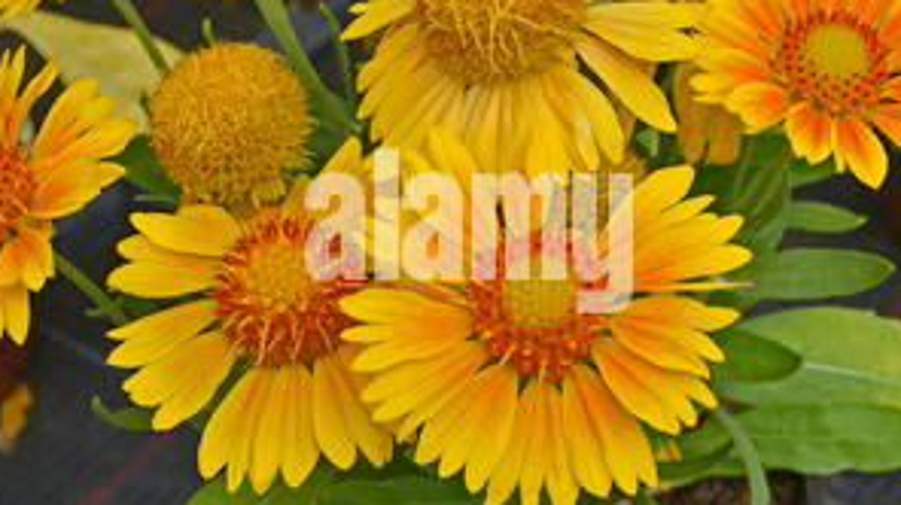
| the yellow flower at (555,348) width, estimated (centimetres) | 7.0 |
